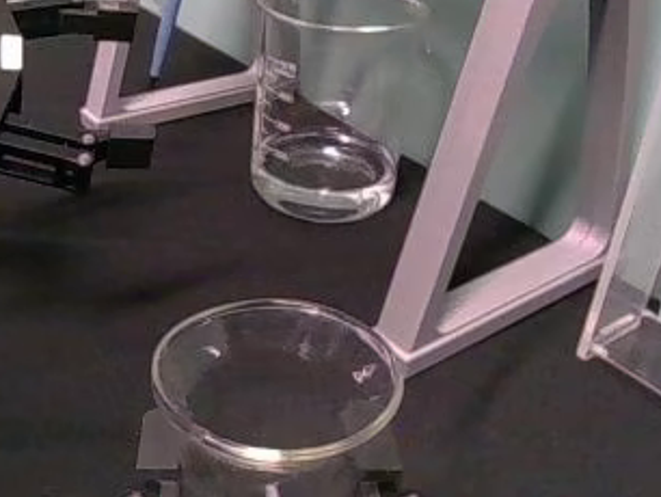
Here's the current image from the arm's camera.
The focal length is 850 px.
**Nearer to camera: the spot at pixel (x=35, y=141), or the spot at pixel (x=439, y=249)?
[1] the spot at pixel (x=439, y=249)
[2] the spot at pixel (x=35, y=141)**
[2]

**Which of the spot at pixel (x=474, y=318) and the spot at pixel (x=68, y=411) is the camera farther from?
[1] the spot at pixel (x=68, y=411)
[2] the spot at pixel (x=474, y=318)**
[2]

**How far off is the spot at pixel (x=441, y=405) from whoever took this picture?
[1] 0.202 meters
[2] 0.375 meters**
[2]

**Looking at this photo, what's the depth of the spot at pixel (x=219, y=251)?
[1] 0.452 meters
[2] 0.319 meters**
[1]

**How far does the camera sit from the spot at pixel (x=543, y=111)?
[1] 0.489 meters
[2] 0.241 meters**
[1]

**Estimate the real-world distance between the spot at pixel (x=219, y=251) and the spot at pixel (x=441, y=405).
[1] 0.079 meters
[2] 0.267 meters
[3] 0.043 meters
[4] 0.145 meters**
[4]

